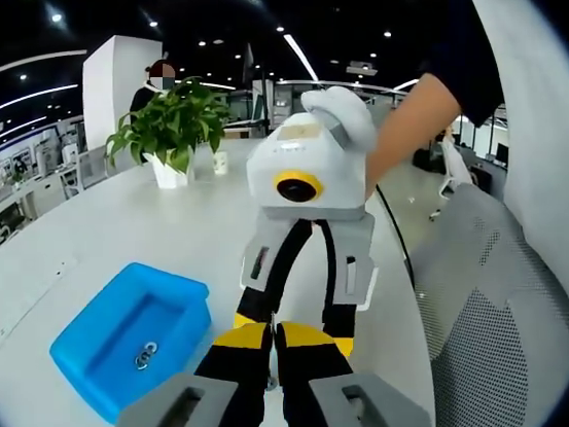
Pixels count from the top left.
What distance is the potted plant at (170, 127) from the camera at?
18.0in from the camera.
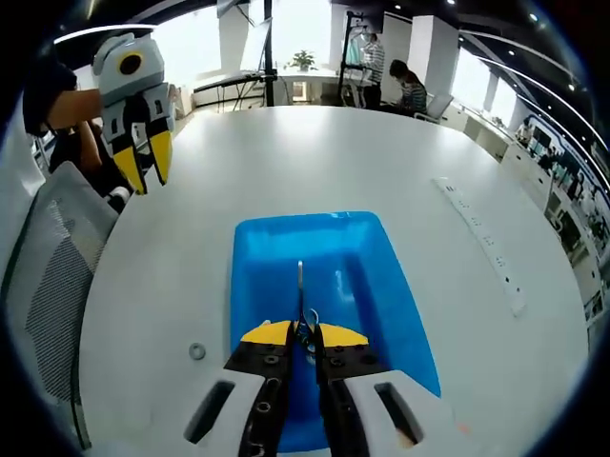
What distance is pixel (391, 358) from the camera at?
5.1in from the camera.
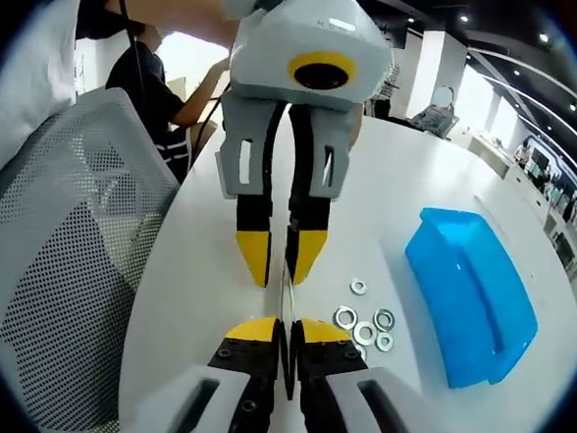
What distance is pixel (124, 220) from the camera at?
6.4in from the camera.
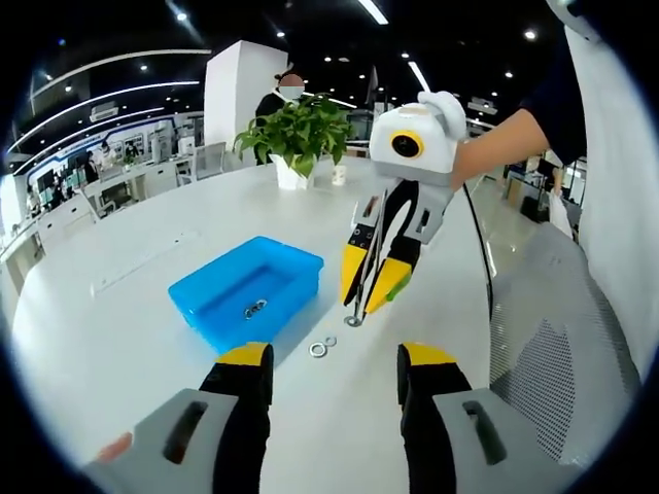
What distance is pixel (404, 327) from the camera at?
9.6in from the camera.
